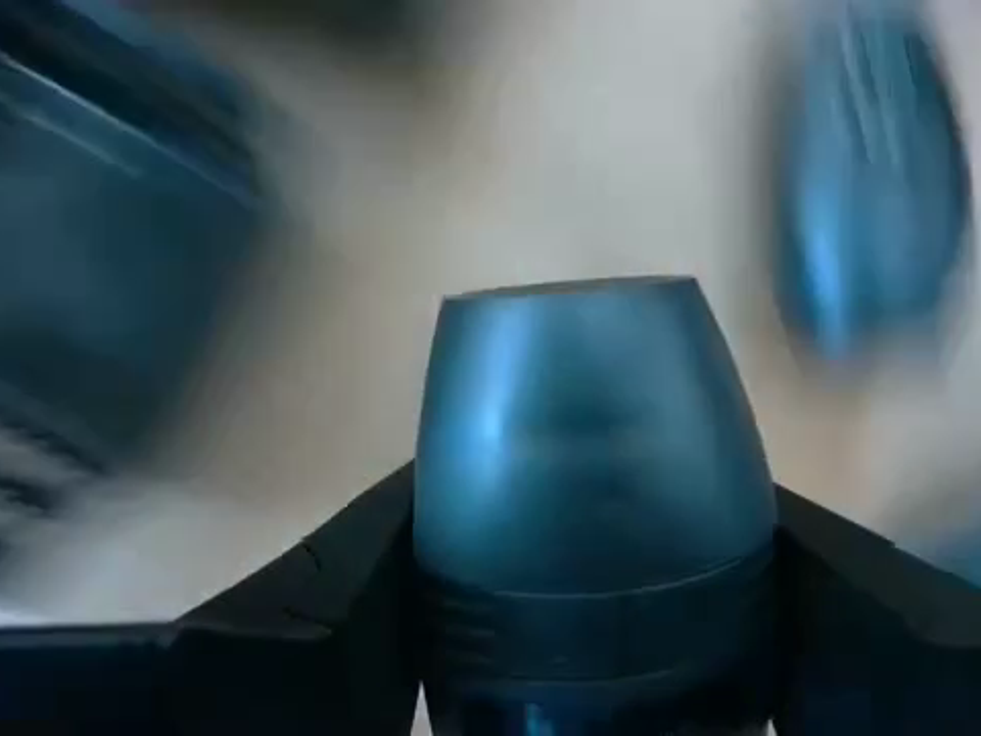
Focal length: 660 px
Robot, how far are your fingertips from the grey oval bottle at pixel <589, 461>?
0.042 m
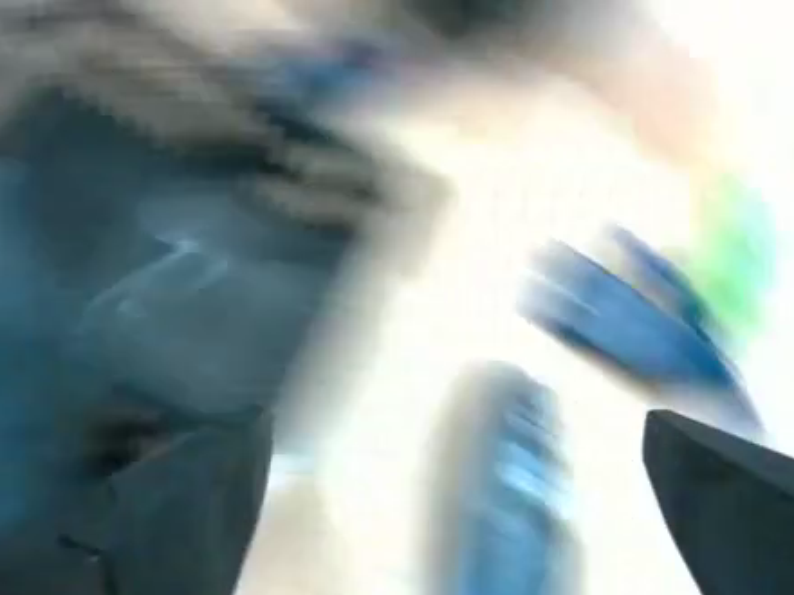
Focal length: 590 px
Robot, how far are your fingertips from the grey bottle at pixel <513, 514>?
0.148 m
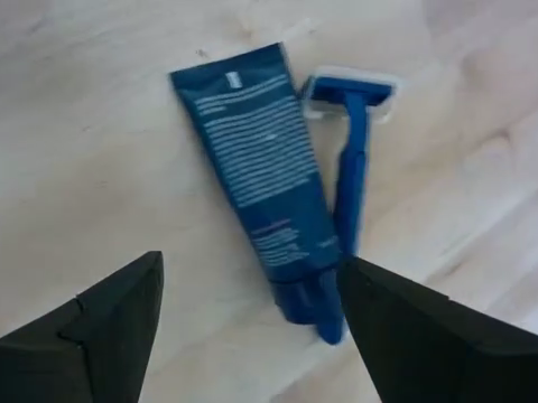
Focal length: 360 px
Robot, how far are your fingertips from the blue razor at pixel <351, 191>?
0.064 m
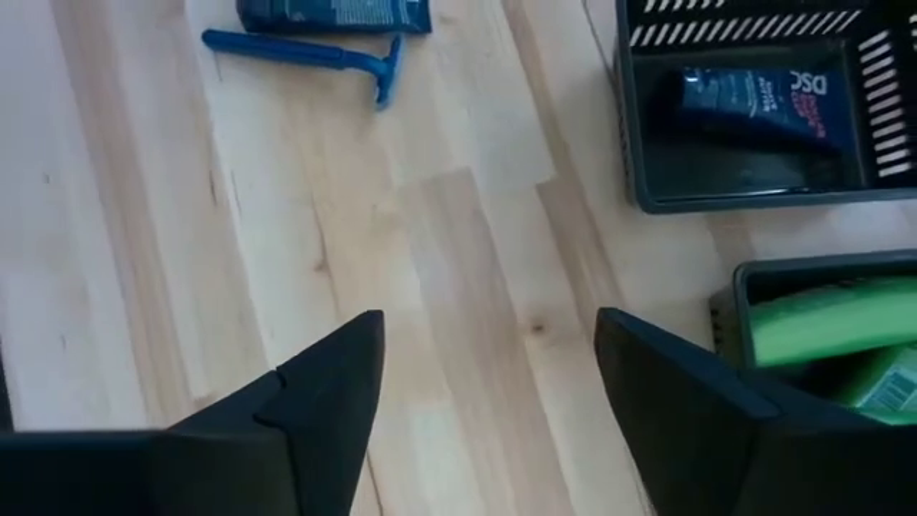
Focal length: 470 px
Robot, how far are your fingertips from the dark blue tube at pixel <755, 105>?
0.205 m
